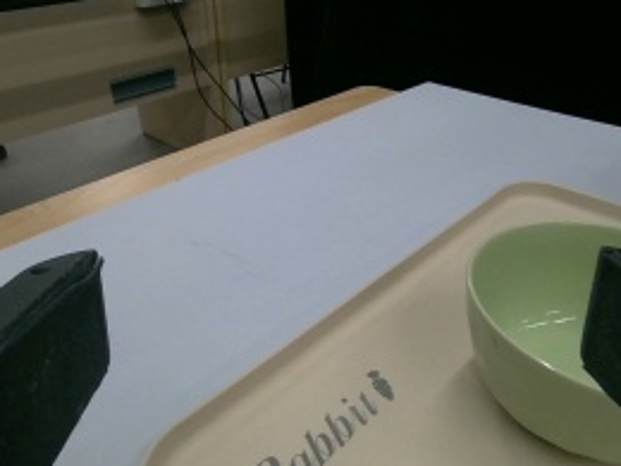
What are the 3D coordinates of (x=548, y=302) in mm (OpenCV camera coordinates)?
(128, 37, 284)

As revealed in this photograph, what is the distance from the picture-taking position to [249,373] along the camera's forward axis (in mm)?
256

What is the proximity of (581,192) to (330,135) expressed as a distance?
0.794 ft

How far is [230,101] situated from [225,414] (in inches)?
62.52

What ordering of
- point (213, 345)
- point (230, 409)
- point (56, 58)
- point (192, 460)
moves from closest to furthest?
point (192, 460)
point (230, 409)
point (213, 345)
point (56, 58)

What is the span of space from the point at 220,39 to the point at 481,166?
4.279 ft

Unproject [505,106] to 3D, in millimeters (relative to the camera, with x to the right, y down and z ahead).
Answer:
(225, -147, 612)

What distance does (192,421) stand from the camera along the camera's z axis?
9.21 inches

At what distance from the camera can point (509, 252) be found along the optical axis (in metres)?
0.269

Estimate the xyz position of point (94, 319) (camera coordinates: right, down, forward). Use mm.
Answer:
(-37, 15, 86)

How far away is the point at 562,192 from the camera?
417 millimetres

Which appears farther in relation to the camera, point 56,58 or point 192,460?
point 56,58

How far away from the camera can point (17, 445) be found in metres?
0.065

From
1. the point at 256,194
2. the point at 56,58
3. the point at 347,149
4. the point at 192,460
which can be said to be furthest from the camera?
the point at 56,58

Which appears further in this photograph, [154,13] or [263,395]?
[154,13]

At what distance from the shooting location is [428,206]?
419 mm

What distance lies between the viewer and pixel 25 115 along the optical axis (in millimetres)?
1297

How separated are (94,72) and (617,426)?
146.0 centimetres

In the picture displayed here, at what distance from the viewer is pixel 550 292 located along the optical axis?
0.282 m

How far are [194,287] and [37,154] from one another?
1.916m

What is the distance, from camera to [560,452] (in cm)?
23.0
